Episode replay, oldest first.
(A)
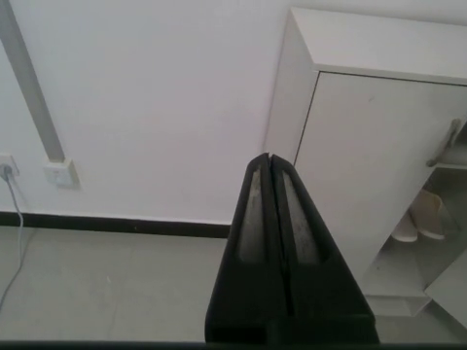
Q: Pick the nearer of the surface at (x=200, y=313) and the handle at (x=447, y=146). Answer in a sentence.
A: The handle at (x=447, y=146) is nearer the lens.
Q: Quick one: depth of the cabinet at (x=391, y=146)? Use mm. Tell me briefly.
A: Roughly 468 millimeters from the viewpoint.
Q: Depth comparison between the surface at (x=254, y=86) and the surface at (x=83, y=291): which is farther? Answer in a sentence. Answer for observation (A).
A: The surface at (x=83, y=291) is farther.
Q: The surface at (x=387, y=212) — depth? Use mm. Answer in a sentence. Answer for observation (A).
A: I'd say 577 millimeters.
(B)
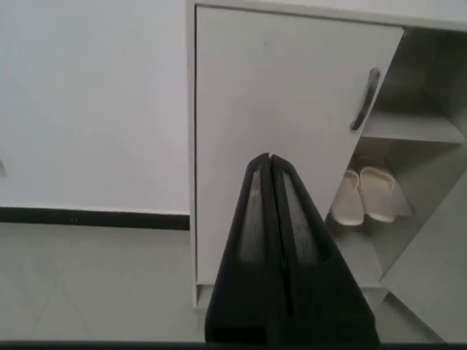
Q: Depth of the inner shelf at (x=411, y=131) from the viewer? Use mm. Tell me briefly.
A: Roughly 556 millimeters.
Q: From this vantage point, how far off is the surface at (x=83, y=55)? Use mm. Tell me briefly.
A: Somewhere near 633 millimeters.
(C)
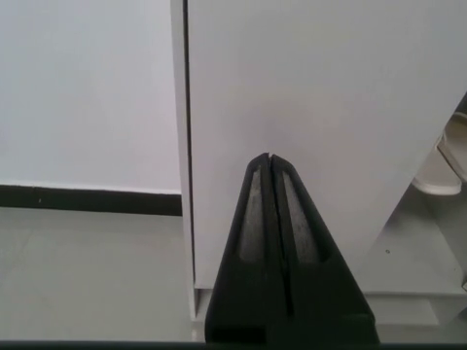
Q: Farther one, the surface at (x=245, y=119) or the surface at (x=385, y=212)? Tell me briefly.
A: Looks like the surface at (x=385, y=212).
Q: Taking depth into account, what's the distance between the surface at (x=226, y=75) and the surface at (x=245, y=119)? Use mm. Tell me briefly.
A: approx 42 millimeters
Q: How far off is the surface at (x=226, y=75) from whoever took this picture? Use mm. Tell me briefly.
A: Around 240 millimeters.
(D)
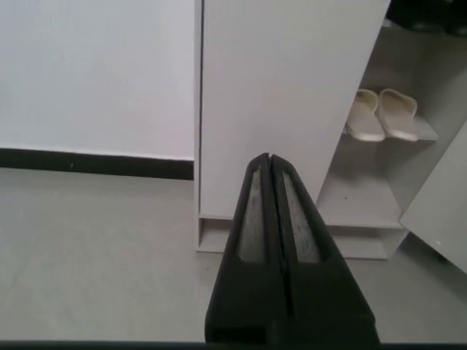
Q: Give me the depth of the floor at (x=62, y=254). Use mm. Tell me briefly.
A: About 737 millimeters.
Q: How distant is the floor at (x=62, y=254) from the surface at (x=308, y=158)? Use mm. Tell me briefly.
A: approx 596 millimeters
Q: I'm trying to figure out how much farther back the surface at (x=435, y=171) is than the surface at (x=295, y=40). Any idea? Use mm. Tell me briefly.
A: Roughly 180 millimeters farther from the camera.
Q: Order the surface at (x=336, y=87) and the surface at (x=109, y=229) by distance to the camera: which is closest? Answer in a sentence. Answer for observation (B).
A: The surface at (x=336, y=87) is nearer.
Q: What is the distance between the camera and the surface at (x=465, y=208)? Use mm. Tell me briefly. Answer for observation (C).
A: 541 millimeters.
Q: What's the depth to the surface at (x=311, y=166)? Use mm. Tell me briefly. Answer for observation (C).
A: 301 millimeters or so.
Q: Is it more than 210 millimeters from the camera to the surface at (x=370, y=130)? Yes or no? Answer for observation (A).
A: yes
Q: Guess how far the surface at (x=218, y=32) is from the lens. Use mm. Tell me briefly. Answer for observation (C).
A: Around 219 millimeters.
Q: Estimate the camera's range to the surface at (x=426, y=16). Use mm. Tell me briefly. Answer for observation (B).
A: 341 millimeters or so.
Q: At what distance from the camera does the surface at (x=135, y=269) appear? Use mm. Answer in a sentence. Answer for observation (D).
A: Its depth is about 722 millimeters.
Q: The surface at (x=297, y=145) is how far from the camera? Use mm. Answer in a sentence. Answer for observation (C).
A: It's 285 millimeters away.
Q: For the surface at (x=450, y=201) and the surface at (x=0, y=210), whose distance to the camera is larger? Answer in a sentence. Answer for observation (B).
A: The surface at (x=0, y=210) is more distant.
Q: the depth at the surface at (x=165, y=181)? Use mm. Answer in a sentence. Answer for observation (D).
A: It's about 906 millimeters away.
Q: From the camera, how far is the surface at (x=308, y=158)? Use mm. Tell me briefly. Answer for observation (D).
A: Estimated at 551 millimeters.
